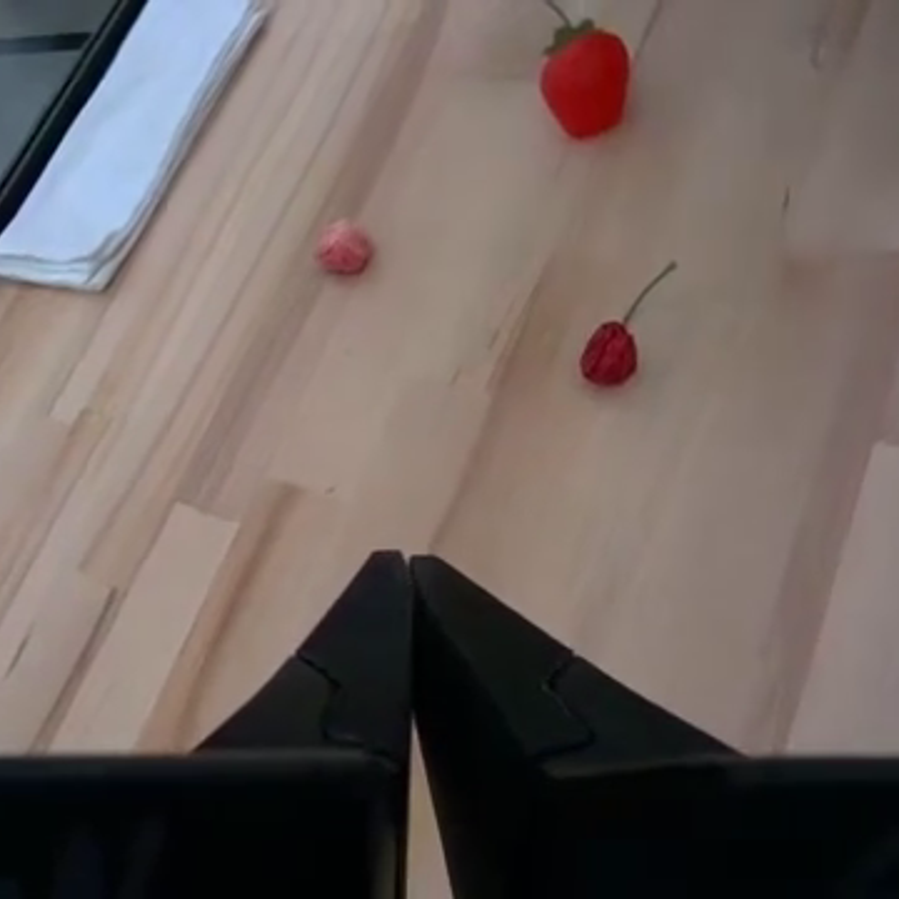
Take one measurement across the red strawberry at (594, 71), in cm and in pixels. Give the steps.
Real size ≈ 3.8 cm
Edge pixels: (546, 67), (628, 75)
Size in the image = √((628 - 546)² + (75 - 67)²) = 82 px
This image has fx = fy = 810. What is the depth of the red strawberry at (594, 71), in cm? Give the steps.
Distance from the camera = focal length × real size / size in the image = 810 × 3.8 / 82 = 37.5 cm
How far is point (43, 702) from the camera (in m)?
0.39
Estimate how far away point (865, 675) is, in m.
0.26
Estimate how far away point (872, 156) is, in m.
0.33
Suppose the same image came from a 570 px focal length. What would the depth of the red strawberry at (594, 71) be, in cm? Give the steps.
Distance from the camera = focal length × real size / size in the image = 570 × 3.8 / 82 = 26.4 cm
